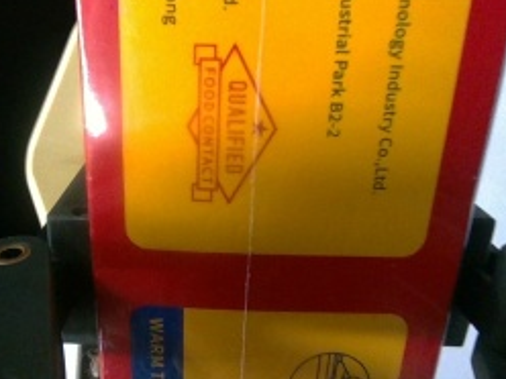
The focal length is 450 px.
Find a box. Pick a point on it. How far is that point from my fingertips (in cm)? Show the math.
Where the fingertips would meet: at (238, 180), depth ≈ 11.2 cm
Box: at (292, 115), depth ≈ 6.2 cm
Forward = object depth - fingertip depth = 6.2 - 11.2 = -5.0 cm
Right of the fingertips ≈ 0.4 cm
Down from the fingertips ≈ -1.2 cm
Total distance = sqrt(forward^2 + right^2 + down^2) = sqrt((-5.0)^2 + 0.4^2 + (-1.2)^2) = 5.2 cm
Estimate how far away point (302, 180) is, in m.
0.064
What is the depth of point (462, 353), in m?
0.251
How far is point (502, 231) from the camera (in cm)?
24.5
